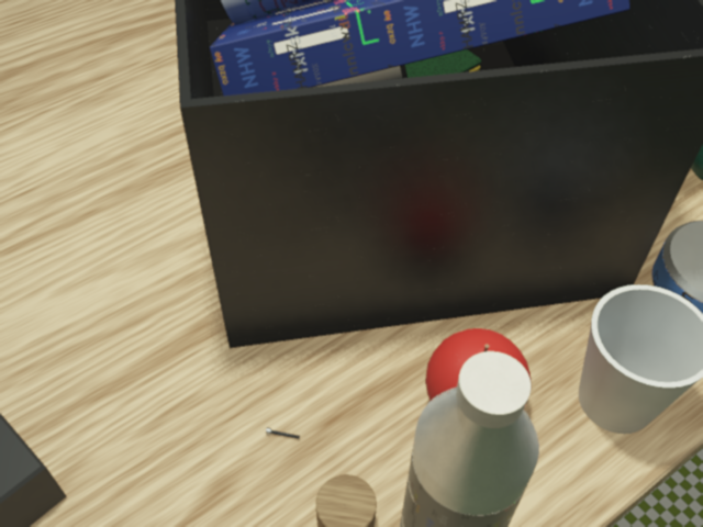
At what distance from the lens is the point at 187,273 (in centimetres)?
59.7

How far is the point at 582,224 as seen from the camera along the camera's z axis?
0.51 metres

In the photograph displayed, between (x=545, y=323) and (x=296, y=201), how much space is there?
0.23m

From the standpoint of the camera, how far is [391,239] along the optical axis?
49.1 centimetres

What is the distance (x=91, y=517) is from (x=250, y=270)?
17.9 cm

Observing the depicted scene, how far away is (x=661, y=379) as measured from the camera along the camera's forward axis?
51.8cm

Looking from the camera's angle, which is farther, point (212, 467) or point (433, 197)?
point (212, 467)

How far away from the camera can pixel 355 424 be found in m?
0.52

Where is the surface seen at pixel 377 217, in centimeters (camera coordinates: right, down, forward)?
(1.6, -2.8, 47.2)

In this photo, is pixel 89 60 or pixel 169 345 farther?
pixel 89 60

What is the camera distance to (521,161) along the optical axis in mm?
455

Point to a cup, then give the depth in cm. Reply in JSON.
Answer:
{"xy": [646, 349], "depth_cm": 52.2}

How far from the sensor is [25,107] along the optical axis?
714mm

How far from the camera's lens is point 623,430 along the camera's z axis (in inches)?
20.19

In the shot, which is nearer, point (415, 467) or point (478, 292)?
point (415, 467)

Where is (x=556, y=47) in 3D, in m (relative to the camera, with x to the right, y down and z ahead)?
(0.171, -0.180, 0.652)

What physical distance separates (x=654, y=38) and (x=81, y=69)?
518 mm

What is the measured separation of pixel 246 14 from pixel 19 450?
320mm

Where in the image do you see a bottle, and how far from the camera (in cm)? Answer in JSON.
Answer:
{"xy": [472, 449], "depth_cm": 34.5}
